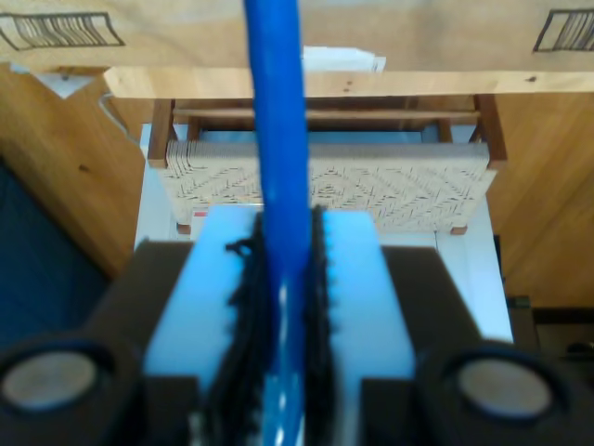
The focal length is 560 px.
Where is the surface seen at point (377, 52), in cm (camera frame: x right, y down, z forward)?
(5.1, -11.8, 39.6)

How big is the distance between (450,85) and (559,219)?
1.883 meters

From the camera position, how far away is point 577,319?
3.079 m

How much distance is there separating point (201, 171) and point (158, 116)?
0.164m

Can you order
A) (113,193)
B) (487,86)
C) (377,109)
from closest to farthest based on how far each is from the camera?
(487,86)
(377,109)
(113,193)

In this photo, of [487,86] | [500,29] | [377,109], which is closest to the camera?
[500,29]

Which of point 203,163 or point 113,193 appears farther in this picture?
point 113,193

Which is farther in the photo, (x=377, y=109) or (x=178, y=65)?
(x=377, y=109)

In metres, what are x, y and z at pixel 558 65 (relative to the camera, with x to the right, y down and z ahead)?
(0.182, -0.111, 0.408)

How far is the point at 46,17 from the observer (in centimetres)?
37.4

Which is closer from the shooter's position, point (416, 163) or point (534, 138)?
point (416, 163)

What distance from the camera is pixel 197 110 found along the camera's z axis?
1.438 meters

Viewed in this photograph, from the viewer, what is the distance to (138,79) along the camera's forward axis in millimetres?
567

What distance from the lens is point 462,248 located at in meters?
1.777

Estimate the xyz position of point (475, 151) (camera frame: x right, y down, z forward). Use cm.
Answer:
(44.4, -17.8, 146.6)

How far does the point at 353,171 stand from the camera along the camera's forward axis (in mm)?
1475

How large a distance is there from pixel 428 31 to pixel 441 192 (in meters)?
1.244

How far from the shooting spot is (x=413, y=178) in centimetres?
151.8

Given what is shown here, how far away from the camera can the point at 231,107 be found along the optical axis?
145.5cm

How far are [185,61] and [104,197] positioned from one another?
68.89 inches

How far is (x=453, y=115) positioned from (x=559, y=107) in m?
0.326

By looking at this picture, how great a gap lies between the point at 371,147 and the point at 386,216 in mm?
302

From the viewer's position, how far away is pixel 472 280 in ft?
5.643
